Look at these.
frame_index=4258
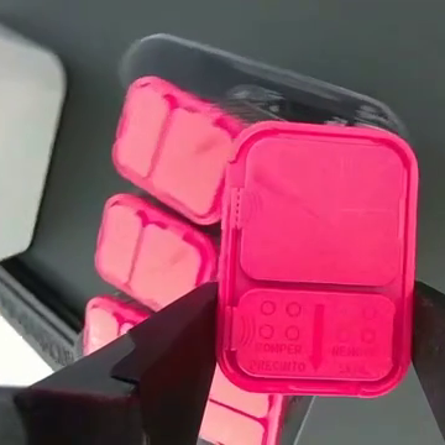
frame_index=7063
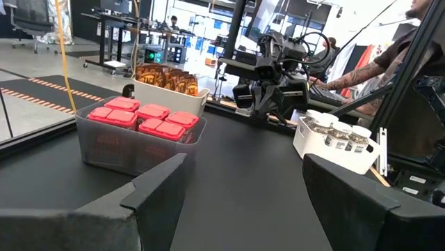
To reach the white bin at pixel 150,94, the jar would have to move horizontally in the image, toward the left.
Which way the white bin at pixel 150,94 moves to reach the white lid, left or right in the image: right.
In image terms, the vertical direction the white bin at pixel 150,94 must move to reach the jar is down.
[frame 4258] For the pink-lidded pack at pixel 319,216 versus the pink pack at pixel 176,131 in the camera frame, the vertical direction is down.
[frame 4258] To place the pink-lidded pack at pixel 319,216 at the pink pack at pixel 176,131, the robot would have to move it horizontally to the left in the image.
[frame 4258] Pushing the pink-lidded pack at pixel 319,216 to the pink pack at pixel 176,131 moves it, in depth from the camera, farther
